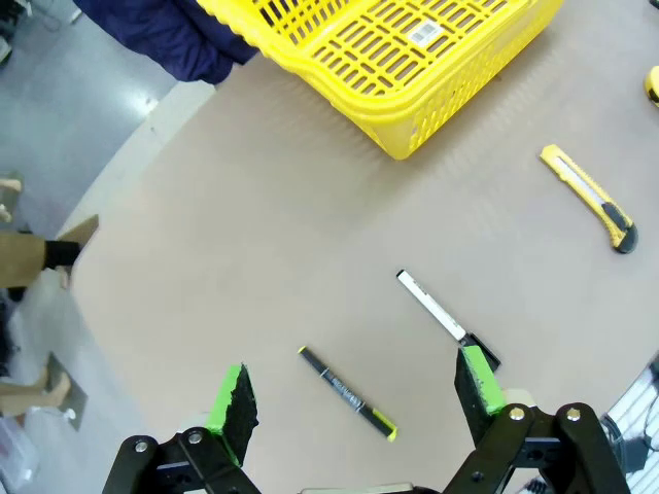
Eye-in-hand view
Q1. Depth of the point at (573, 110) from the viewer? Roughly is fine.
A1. Somewhere near 33 cm.

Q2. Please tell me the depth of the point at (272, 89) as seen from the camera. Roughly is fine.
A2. Roughly 42 cm from the viewpoint.

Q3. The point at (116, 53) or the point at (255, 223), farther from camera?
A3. The point at (116, 53) is the farther one.

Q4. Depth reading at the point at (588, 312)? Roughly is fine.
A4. 31 cm.

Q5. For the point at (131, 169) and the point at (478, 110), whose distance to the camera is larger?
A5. The point at (131, 169) is the more distant one.

